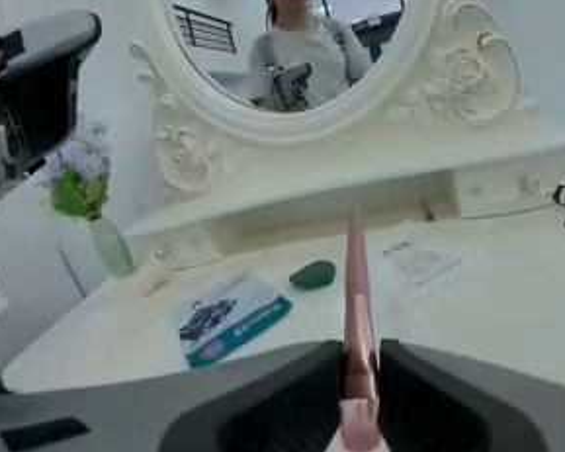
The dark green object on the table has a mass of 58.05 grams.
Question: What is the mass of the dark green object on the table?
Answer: 58.05 grams

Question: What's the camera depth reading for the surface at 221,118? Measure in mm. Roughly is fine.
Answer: 517 mm

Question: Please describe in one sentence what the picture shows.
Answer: A dark gripper holds a long pink object over a white dressing table with an ornate mirror, on which a packet with a blue-green band, a dark green object and some flowers can be seen.

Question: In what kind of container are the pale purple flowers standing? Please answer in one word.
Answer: Vase

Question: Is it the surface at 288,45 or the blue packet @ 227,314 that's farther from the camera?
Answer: The surface at 288,45

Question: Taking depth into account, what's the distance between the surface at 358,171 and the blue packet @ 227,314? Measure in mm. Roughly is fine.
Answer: 245 mm

